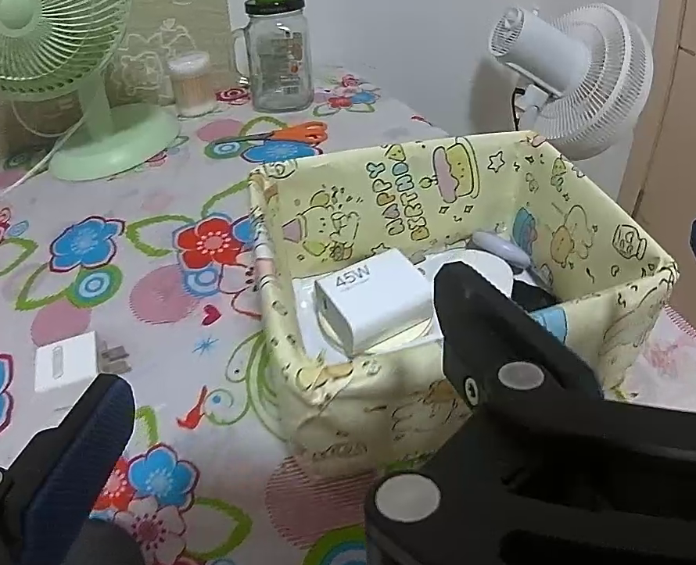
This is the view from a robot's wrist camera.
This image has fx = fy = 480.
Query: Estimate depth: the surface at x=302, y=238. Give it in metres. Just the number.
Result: 0.305
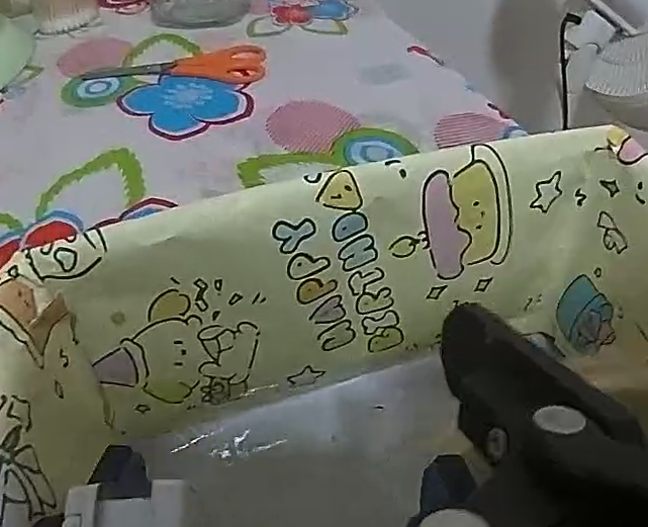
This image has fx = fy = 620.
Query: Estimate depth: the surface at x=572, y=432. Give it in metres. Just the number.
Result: 0.073
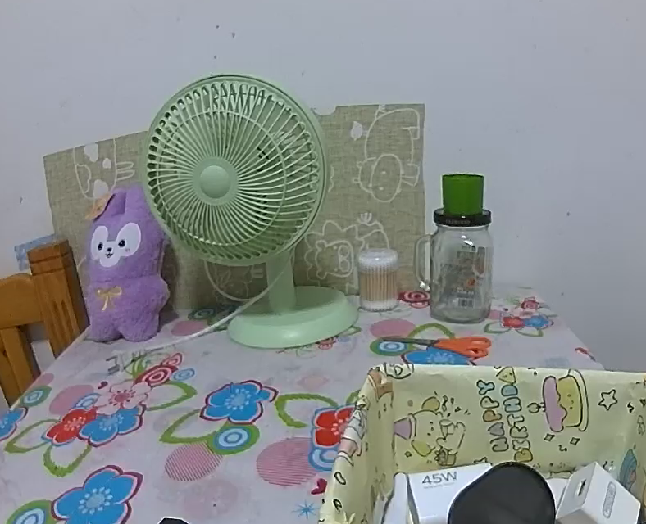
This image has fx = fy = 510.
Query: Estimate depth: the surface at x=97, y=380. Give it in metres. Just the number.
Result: 0.581
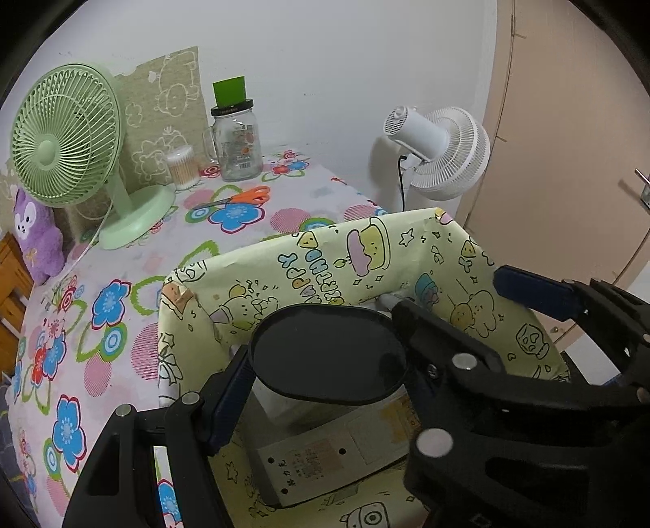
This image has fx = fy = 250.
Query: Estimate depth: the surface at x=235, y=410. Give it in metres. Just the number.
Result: 0.079
